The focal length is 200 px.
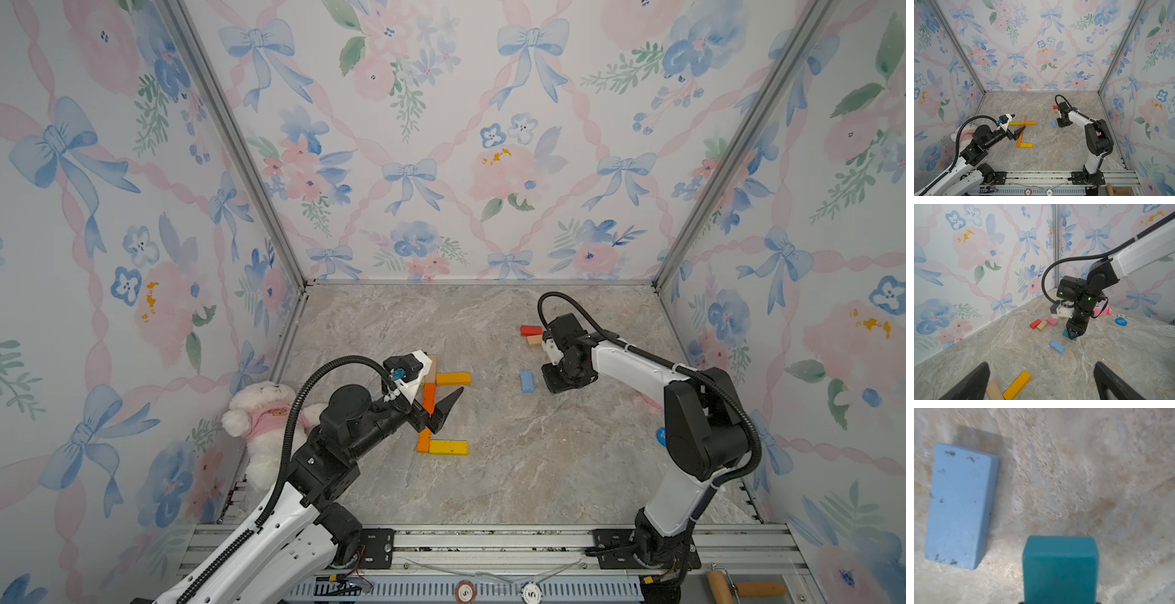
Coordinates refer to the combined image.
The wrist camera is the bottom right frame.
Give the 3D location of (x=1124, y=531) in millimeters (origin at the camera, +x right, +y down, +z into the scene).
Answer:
(48, 14, 115)

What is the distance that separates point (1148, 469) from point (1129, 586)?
6.9 centimetres

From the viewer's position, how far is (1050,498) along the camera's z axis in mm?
114

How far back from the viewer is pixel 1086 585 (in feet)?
0.256

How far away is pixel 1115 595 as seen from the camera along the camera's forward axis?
0.412ft

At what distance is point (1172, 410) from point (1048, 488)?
0.251ft

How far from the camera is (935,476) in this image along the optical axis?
10.3cm

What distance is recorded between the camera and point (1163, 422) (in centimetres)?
10.0

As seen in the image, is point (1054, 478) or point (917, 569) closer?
point (1054, 478)

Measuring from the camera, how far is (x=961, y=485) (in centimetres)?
10.3

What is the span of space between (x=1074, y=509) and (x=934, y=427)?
0.086m

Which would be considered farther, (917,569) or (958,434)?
(917,569)

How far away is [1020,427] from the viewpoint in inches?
4.21

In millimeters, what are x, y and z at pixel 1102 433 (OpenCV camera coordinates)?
(31, -36, 104)

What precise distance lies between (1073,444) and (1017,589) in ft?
0.293

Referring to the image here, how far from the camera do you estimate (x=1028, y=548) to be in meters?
0.078
